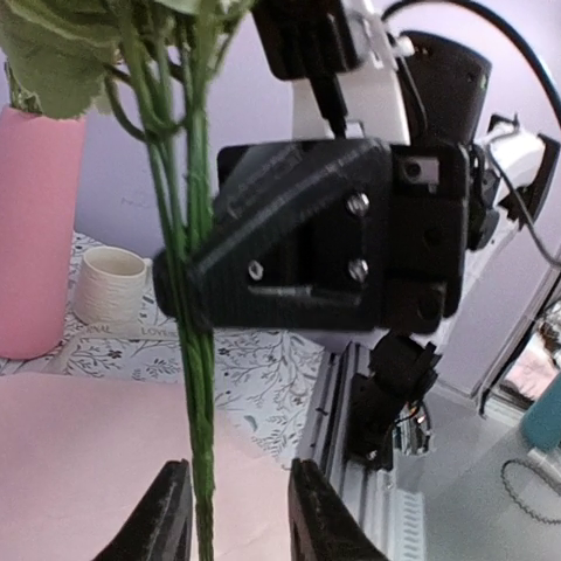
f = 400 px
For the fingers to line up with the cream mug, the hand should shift 15.9 cm to the left.
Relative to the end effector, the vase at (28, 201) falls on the left.
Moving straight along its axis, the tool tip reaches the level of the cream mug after 37.9 cm.
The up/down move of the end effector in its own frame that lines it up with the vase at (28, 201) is 0.6 cm up.
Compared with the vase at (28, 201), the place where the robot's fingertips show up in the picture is lower.
